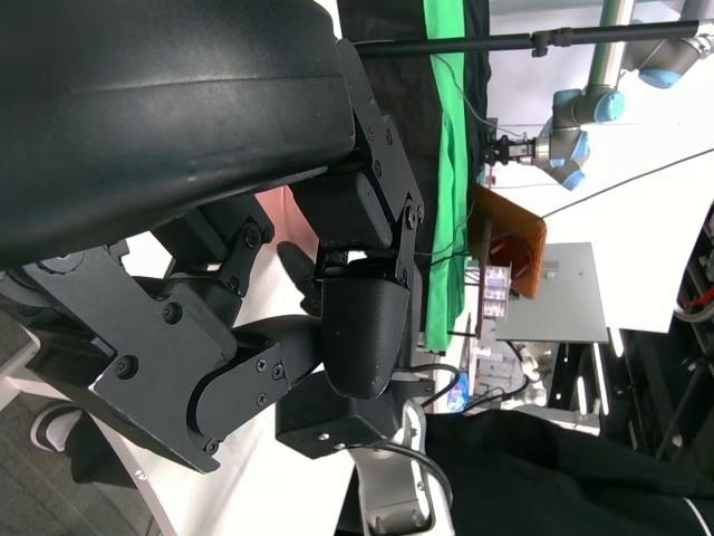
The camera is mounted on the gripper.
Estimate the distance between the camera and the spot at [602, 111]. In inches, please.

45.4

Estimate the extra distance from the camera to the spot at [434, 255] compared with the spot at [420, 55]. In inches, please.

11.0

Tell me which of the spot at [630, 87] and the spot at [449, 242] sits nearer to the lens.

spot at [449, 242]

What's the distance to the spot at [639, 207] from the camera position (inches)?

71.6

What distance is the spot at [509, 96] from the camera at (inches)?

70.6

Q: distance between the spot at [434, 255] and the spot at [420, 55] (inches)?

17.7

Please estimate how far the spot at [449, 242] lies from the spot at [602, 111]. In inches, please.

22.1

